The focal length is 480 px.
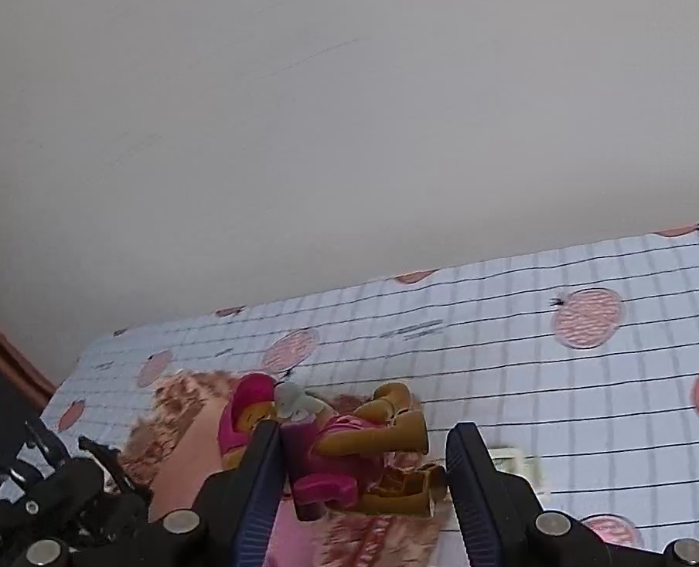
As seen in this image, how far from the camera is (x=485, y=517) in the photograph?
81 mm

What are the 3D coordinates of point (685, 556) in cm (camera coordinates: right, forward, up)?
(5.8, 5.6, -4.7)

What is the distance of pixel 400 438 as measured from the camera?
0.362 ft

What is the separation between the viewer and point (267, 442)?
10.8cm

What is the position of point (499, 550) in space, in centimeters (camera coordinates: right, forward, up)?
(2.7, 7.1, -4.7)

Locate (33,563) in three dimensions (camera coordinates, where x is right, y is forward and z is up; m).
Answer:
(-0.055, 0.057, -0.048)

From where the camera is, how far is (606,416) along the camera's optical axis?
1.027 ft

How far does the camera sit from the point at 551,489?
29.6cm

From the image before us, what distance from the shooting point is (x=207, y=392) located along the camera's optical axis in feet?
1.331

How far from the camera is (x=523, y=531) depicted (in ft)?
0.243

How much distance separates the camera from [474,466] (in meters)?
0.096

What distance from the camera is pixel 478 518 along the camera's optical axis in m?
0.085
